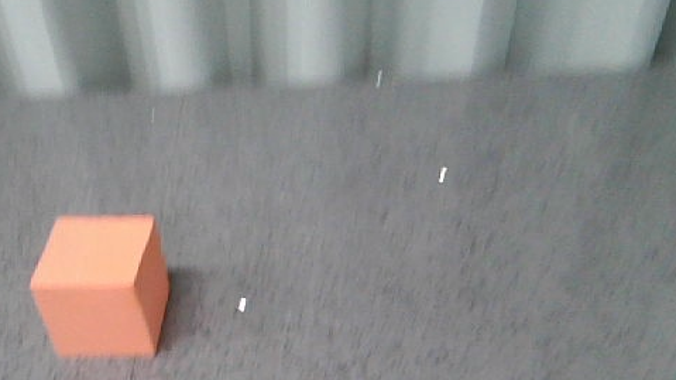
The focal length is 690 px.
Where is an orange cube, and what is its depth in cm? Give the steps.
Pixel: (102, 276)
Opposite edges: (98, 217), (100, 355)
Size in pixels = √((100 - 98)² + (355 - 217)²) = 138 px
Real size ≈ 8.4 cm
Depth = focal length × real size / size in pixels = 690 × 8.4 / 138 = 42.0 cm
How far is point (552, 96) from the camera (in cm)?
61.3
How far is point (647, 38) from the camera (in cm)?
64.4
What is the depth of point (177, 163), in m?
0.572
